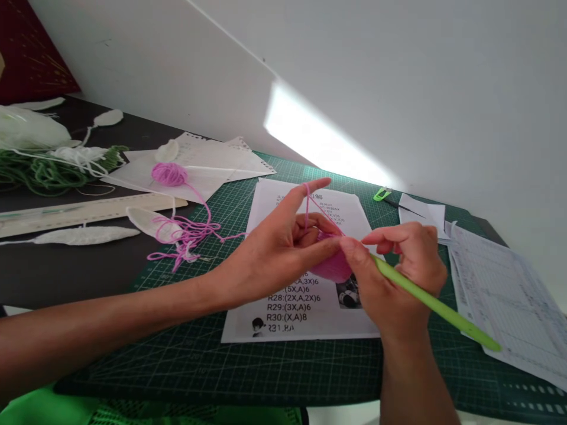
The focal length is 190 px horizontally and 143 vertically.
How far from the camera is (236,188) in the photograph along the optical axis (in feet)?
1.03

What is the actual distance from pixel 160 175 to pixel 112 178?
2.46 inches

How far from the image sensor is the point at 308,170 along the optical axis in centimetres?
40.8

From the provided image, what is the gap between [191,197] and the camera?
0.27 m

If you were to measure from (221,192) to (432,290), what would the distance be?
287mm

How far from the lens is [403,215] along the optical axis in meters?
0.37

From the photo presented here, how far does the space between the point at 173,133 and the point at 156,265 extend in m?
0.32

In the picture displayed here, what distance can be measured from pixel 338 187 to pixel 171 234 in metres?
0.32

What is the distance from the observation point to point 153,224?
9.13 inches

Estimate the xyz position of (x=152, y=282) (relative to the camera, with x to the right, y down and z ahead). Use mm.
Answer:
(-127, 89, 192)

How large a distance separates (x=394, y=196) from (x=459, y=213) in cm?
18.7

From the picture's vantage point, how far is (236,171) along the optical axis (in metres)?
0.34

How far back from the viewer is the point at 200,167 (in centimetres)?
32.3

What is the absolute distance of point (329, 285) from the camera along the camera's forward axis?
225 mm

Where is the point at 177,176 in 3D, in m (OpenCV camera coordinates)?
(-0.143, -0.066, 0.262)

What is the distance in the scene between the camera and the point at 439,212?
388mm

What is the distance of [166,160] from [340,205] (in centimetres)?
31.4

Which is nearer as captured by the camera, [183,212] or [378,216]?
[183,212]

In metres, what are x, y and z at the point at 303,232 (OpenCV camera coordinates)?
(0.019, 0.023, 0.169)
